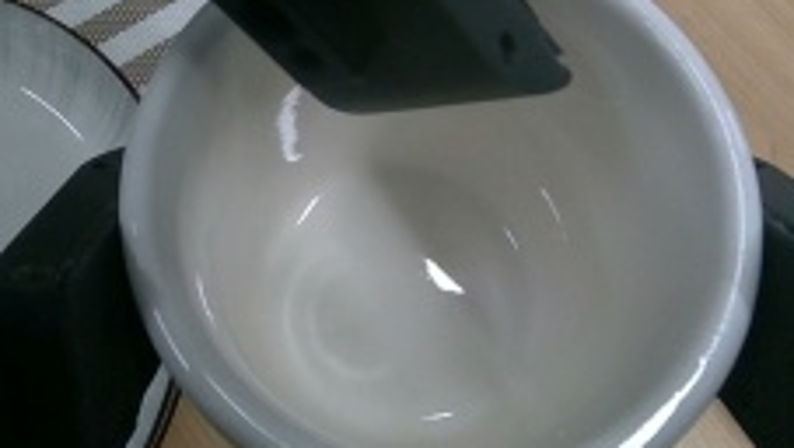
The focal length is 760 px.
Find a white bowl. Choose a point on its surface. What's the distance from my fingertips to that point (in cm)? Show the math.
Where the fingertips would meet: at (407, 189), depth ≈ 11.2 cm
White bowl: at (445, 285), depth ≈ 9.2 cm
Forward = object depth - fingertip depth = 9.2 - 11.2 = -2.0 cm
Right of the fingertips ≈ 0.3 cm
Down from the fingertips ≈ 1.0 cm
Distance = sqrt(forward^2 + right^2 + down^2) = sqrt((-2.0)^2 + 0.3^2 + 1.0^2) = 2.3 cm
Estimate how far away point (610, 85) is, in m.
0.079
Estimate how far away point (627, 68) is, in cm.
7.6
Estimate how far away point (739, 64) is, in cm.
26.1
